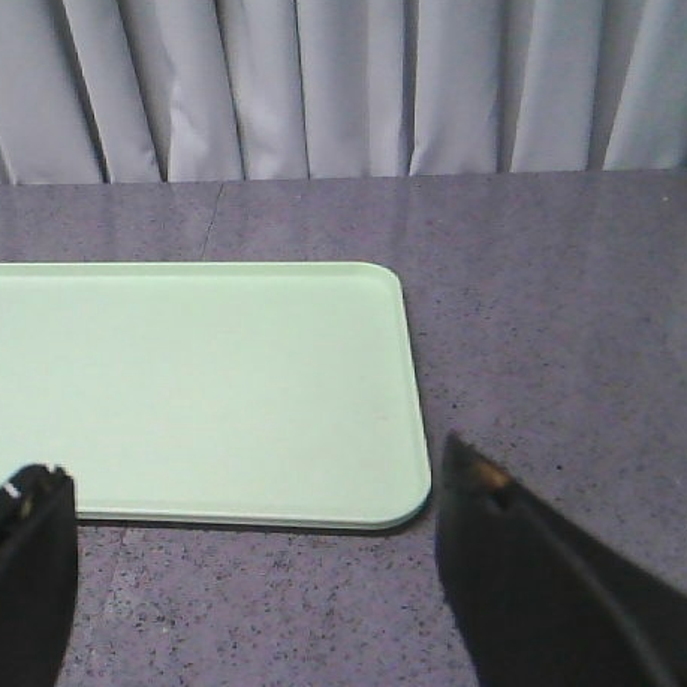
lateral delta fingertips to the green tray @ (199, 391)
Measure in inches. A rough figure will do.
1 inch to the left

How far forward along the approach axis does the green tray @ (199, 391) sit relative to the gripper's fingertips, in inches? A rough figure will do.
around 13 inches

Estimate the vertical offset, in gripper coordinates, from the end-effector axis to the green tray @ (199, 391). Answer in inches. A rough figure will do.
6 inches down

